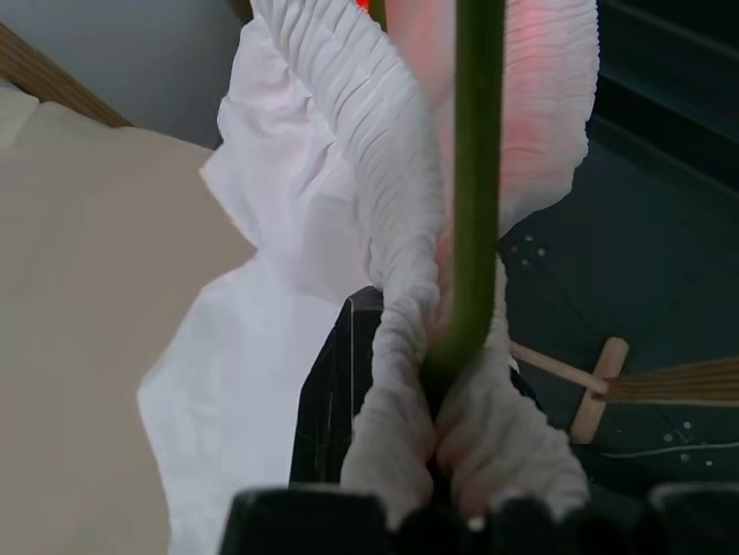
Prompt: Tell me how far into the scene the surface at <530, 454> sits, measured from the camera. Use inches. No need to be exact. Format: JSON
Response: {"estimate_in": 3}

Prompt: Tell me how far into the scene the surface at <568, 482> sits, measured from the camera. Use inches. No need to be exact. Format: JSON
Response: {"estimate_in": 3}

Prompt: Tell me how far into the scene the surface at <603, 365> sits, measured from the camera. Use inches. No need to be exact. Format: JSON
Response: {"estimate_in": 37}

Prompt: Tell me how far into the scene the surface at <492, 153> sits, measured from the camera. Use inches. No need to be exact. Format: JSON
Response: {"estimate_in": 3}

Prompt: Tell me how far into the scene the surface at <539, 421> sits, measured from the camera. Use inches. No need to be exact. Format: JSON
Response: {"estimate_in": 3}

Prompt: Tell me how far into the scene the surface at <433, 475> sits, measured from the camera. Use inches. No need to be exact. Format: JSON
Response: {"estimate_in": 3}

